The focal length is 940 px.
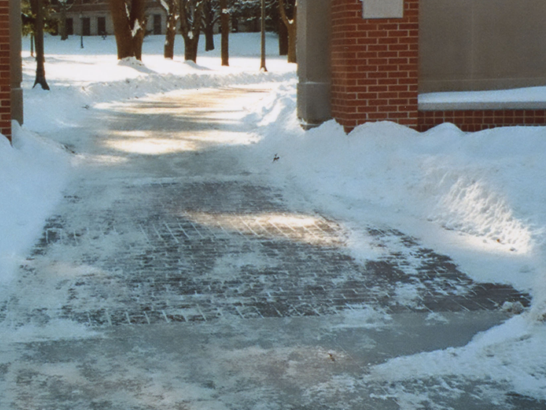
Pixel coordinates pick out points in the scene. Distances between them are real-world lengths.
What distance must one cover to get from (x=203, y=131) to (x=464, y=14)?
512 cm

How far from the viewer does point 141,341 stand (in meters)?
4.90

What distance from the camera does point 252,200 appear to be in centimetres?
894

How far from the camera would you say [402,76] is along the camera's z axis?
11045 mm

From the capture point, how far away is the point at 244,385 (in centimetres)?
433

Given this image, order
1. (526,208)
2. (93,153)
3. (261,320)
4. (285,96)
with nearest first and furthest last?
1. (261,320)
2. (526,208)
3. (93,153)
4. (285,96)

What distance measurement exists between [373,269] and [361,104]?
4.91 metres

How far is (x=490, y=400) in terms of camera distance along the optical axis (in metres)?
4.21

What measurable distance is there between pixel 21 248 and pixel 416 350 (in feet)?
10.9

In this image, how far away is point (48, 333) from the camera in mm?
5013

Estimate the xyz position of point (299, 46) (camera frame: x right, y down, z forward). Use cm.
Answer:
(37, -222, 1314)

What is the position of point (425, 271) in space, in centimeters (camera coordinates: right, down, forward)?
(100, 43, 636)

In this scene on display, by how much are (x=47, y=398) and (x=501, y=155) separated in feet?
19.3

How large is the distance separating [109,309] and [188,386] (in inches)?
51.3

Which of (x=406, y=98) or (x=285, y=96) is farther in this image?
(x=285, y=96)

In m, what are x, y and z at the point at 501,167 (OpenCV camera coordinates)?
(1.98, -0.33, 8.31)

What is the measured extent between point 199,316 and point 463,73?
7365 millimetres

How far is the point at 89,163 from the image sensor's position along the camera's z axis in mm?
11449

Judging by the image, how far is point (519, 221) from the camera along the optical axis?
724 centimetres

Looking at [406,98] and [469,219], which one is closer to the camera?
[469,219]

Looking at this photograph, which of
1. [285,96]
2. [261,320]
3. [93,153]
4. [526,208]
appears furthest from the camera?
[285,96]

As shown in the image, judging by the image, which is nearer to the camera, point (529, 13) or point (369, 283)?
point (369, 283)

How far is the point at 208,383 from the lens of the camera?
14.2 feet
